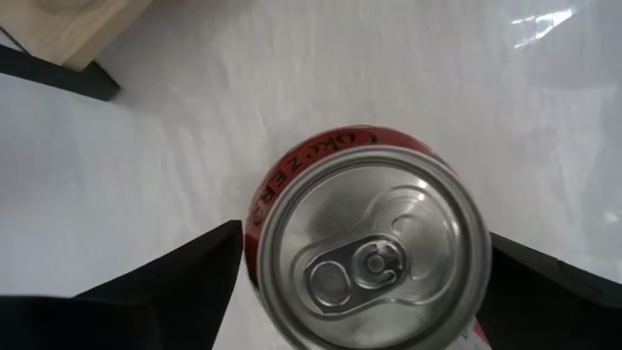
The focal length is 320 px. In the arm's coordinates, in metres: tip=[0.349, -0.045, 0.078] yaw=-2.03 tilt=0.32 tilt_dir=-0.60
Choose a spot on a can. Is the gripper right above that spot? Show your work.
Can: pixel (374, 258)
Spot straight below the gripper: (342, 232)
Gap right in the image ≈ 0.003 m
Gap up in the image ≈ 0.001 m
Image right, in the arm's axes = (cos(yaw), sin(yaw)) = (cos(-2.03), sin(-2.03)) = (-0.443, -0.896)
Image up, in the arm's axes = (-sin(yaw), cos(yaw)) = (0.896, -0.443)
Move = gap right * image right + gap up * image up = 0.003 * (-0.443, -0.896) + 0.001 * (0.896, -0.443) = (0.000, -0.003) m
New position = tip + move = (0.349, -0.045) + (0.000, -0.003) = (0.349, -0.048) m
Distance to move = sqrt(0.000^2 + (-0.003)^2) = 0.003 m
Lined up (within 0.02 m)? 0.003 < 0.02, so yes
